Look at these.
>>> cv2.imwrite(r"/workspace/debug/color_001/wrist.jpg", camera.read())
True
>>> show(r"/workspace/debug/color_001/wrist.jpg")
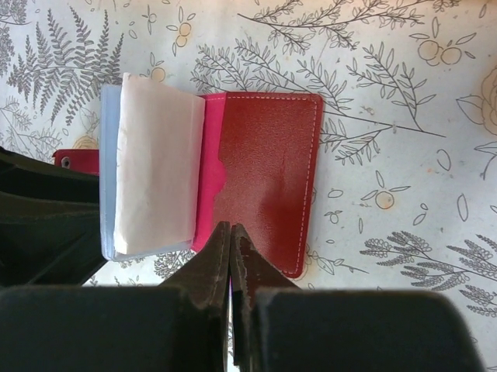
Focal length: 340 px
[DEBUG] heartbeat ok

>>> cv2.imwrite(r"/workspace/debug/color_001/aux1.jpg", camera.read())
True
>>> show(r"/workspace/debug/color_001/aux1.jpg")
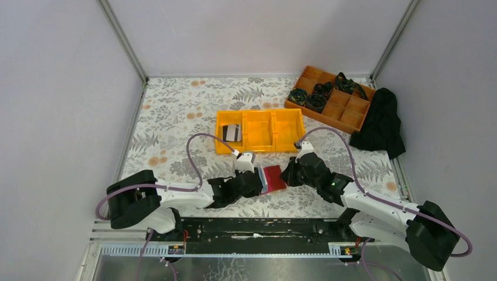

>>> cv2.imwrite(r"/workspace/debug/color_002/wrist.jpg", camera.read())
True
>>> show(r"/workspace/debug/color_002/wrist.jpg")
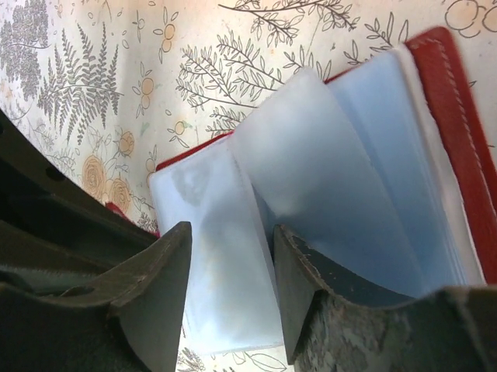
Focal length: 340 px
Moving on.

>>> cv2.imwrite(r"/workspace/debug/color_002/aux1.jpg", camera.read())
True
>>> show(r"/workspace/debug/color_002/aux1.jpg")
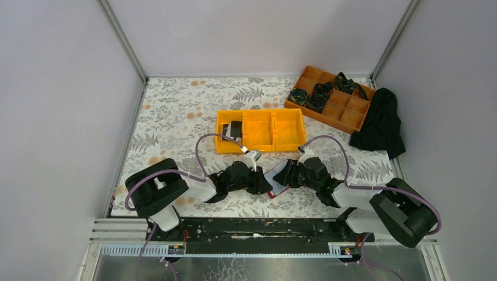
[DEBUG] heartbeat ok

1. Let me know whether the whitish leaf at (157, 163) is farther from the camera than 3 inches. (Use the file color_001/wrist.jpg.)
Yes
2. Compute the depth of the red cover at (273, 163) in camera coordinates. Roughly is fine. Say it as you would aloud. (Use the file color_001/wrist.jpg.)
Eight inches
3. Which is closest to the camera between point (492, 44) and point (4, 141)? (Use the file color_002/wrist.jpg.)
Point (492, 44)
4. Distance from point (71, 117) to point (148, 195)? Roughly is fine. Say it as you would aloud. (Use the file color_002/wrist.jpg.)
Five inches
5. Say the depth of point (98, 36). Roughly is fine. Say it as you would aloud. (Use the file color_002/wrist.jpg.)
Ten inches
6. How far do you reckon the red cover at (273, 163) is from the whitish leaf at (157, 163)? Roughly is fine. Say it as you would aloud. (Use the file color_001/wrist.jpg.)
Three inches
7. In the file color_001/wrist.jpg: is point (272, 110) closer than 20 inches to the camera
Yes
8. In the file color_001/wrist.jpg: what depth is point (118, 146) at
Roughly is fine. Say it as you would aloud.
Seven inches
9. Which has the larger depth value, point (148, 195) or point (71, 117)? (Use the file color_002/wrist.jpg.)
Point (71, 117)
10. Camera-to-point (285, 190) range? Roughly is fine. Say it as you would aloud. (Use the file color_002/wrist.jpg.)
Six inches
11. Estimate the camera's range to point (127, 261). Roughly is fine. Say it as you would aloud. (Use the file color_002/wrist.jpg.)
Four inches
